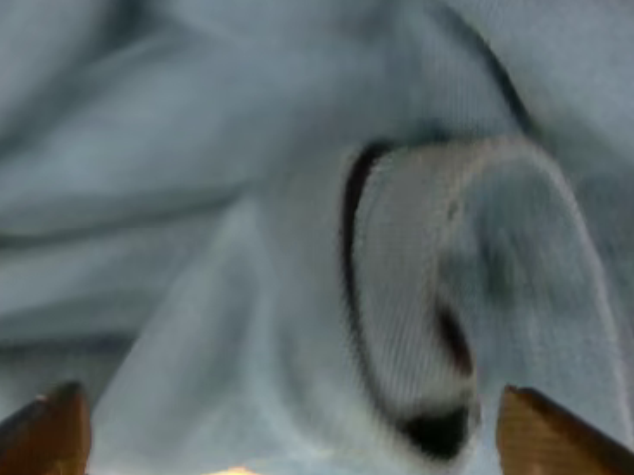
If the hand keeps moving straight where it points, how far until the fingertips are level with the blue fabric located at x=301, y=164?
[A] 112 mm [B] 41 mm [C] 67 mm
[C] 67 mm

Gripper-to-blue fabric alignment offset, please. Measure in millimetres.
Left: 1 mm, up: 19 mm.

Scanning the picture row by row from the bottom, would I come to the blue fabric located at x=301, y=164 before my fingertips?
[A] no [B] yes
[A] no

